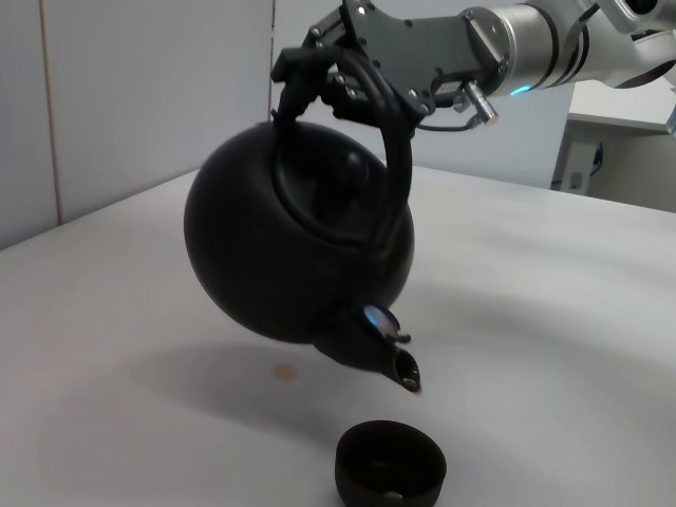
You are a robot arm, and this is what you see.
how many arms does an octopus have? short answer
eight
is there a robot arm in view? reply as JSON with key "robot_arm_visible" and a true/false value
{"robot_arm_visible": true}
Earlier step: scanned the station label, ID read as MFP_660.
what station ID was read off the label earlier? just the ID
MFP_660
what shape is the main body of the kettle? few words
round, like a ball
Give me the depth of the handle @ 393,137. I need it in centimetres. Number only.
30.0
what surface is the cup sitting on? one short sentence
It's on a plain white tabletop.
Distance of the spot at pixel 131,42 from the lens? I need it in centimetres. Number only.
63.0
